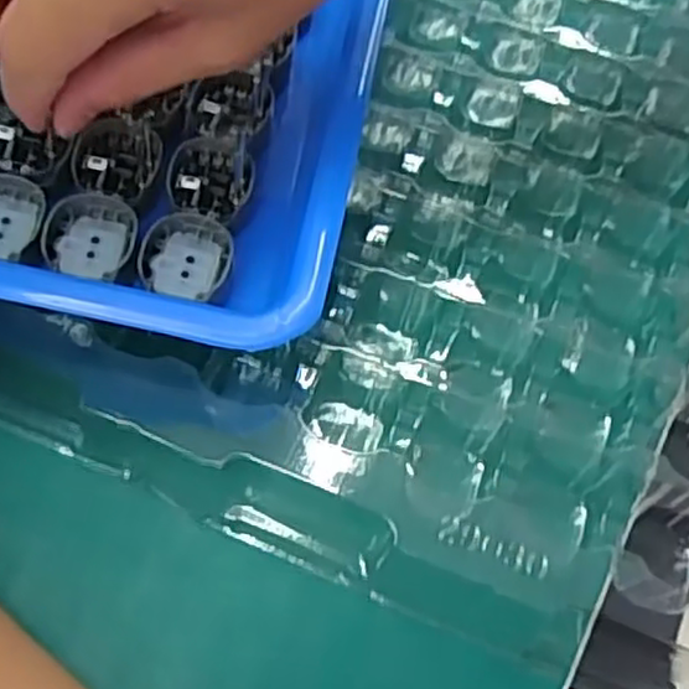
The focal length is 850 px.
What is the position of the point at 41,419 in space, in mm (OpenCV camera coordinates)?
(-91, 23, 251)

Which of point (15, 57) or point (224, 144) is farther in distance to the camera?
point (224, 144)

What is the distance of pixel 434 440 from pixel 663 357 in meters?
0.081

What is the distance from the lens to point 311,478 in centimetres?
24.9

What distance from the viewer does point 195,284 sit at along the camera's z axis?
0.236 m

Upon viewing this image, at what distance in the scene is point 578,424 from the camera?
26.4cm

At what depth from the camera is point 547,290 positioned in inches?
11.47

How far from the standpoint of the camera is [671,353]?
0.280 meters

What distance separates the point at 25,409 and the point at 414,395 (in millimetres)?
119

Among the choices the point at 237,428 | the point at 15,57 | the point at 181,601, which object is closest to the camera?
the point at 15,57

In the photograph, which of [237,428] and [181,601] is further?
[237,428]

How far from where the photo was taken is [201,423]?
10.05 inches

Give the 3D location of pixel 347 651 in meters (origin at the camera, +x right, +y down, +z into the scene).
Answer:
(0.001, 0.084, 0.231)

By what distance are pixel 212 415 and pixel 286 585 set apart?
0.182 ft

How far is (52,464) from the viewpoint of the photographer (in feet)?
0.810

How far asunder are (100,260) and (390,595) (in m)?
0.124

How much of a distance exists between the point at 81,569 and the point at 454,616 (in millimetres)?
104

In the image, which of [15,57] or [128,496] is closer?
[15,57]

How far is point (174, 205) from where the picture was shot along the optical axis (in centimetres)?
24.6

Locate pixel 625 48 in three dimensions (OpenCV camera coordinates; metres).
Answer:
(0.117, -0.123, 0.367)

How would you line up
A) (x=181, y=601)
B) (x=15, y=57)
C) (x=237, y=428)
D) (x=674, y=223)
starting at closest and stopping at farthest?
(x=15, y=57) → (x=181, y=601) → (x=237, y=428) → (x=674, y=223)

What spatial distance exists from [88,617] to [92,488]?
3.8 cm

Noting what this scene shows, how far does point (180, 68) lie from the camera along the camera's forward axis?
217 millimetres
